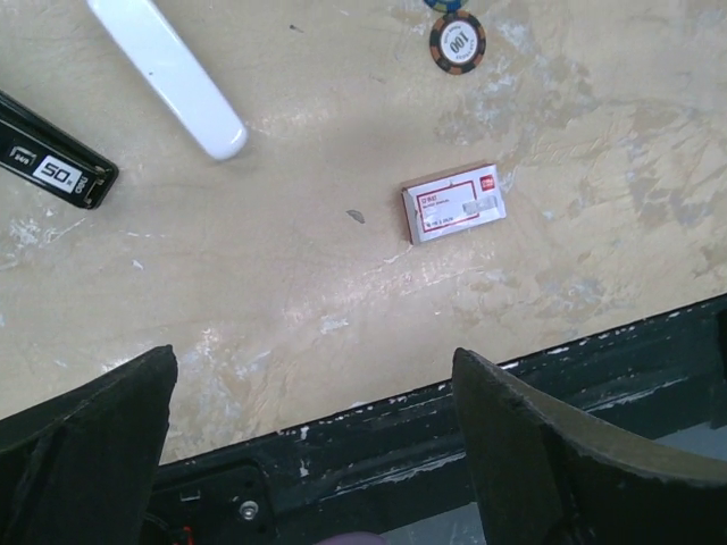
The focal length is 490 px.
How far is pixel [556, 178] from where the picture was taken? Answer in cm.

37.4 centimetres

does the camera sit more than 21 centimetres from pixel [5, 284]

Yes

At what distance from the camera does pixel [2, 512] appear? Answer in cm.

6.7 centimetres

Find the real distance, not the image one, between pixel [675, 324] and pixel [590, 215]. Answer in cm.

13.5 centimetres

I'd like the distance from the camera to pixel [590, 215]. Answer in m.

0.389 metres

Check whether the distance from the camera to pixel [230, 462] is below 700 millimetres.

Yes

